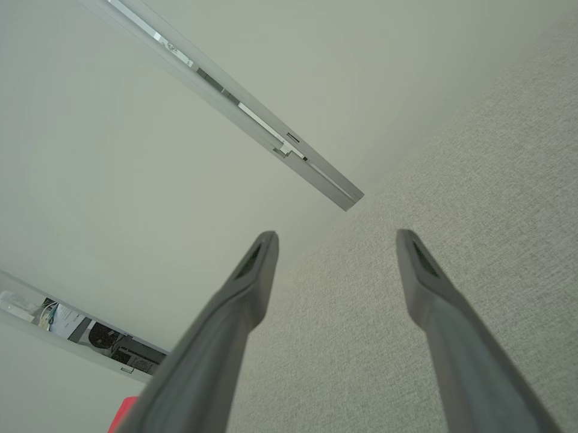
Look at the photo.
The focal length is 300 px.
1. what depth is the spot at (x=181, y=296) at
Around 1083 mm.
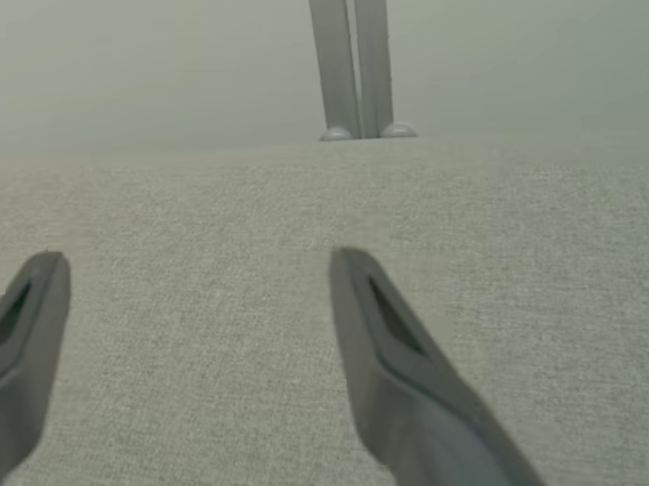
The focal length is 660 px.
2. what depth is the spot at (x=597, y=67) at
Around 694 mm.
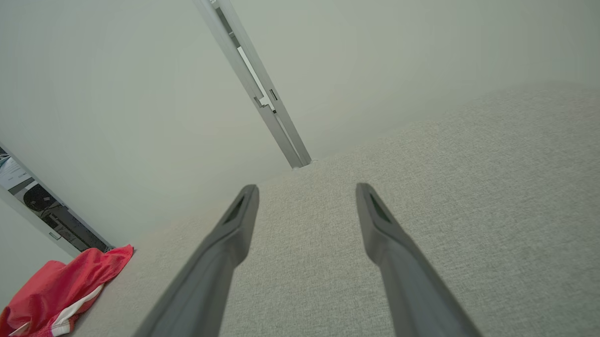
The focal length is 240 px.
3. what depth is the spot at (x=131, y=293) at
Around 392 mm.
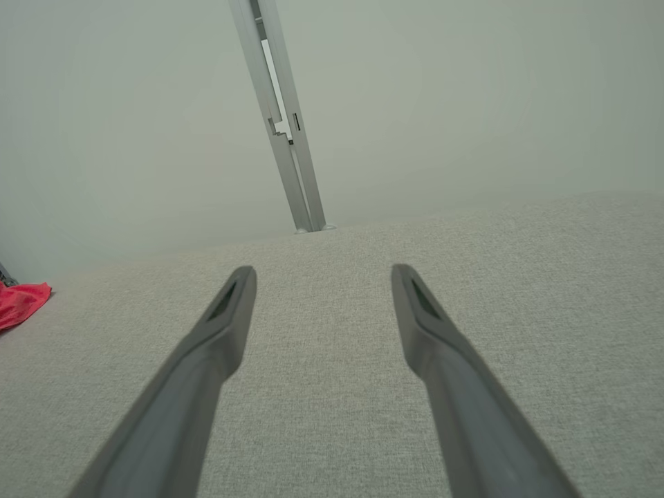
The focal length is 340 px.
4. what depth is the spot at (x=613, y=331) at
Around 256 mm.
